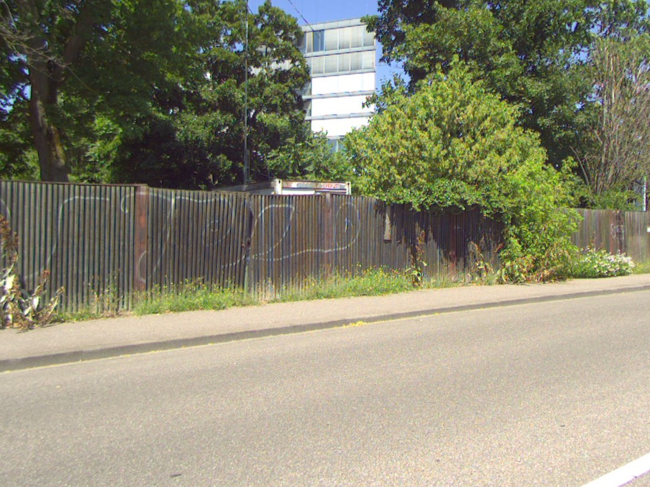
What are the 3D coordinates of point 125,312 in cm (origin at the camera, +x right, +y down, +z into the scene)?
(-319, 105, 910)

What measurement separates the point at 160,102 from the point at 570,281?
85.4 feet

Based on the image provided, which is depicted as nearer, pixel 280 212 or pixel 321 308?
pixel 321 308

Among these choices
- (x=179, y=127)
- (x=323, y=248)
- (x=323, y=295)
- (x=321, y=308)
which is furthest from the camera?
(x=179, y=127)

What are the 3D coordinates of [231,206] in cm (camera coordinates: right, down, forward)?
(-172, -66, 1039)

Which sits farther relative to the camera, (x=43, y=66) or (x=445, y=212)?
(x=43, y=66)

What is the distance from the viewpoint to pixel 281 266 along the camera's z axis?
37.1 ft

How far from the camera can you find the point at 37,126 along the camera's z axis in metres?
16.8

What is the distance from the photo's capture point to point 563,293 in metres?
13.0

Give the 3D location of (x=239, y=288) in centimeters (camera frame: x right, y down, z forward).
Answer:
(-157, 79, 1051)

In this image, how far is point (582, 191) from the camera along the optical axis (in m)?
20.2

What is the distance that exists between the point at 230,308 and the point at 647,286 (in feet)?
36.3

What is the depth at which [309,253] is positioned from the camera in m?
11.7

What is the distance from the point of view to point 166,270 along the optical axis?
9894 mm

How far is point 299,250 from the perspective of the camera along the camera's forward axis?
1156 cm

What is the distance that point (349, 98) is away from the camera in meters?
77.8

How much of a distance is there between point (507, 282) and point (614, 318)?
4554mm

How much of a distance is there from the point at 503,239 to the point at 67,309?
1112 cm

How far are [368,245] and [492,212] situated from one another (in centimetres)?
458

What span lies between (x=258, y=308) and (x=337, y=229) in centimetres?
328

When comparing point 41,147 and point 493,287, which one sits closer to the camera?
point 493,287

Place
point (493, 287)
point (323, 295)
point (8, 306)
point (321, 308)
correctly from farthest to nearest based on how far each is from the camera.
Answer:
point (493, 287), point (323, 295), point (321, 308), point (8, 306)

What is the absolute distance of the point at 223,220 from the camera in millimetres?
10417
